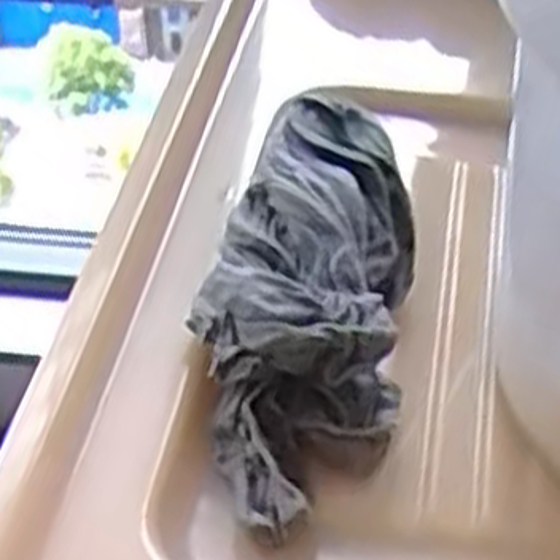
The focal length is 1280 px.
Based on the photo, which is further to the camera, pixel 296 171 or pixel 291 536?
pixel 296 171

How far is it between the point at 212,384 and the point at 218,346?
0.046 feet

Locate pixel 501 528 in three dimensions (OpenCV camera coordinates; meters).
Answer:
(0.073, 0.082, 0.417)

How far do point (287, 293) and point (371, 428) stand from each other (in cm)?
5.4

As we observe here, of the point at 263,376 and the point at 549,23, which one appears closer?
the point at 549,23

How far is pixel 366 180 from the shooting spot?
1.610 feet

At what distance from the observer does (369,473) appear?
0.420 m

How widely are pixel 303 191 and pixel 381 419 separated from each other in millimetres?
95

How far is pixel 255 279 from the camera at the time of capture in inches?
17.29

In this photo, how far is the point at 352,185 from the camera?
48.9cm

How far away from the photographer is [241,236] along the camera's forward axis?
46.2 cm

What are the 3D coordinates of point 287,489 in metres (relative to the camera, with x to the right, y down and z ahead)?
(0.002, 0.067, 0.407)

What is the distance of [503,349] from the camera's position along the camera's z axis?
0.424 m

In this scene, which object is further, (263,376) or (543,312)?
(263,376)

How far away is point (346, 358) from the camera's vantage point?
42.9cm

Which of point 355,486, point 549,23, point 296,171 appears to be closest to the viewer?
point 549,23

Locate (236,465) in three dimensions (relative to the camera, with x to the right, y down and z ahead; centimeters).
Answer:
(-1.5, 6.2, 42.8)

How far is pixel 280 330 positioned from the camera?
1.393 feet

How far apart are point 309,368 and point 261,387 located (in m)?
0.027

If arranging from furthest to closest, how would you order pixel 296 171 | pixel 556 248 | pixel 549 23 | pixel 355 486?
pixel 296 171
pixel 355 486
pixel 556 248
pixel 549 23

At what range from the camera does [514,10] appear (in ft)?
1.148

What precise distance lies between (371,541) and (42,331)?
1.139 m
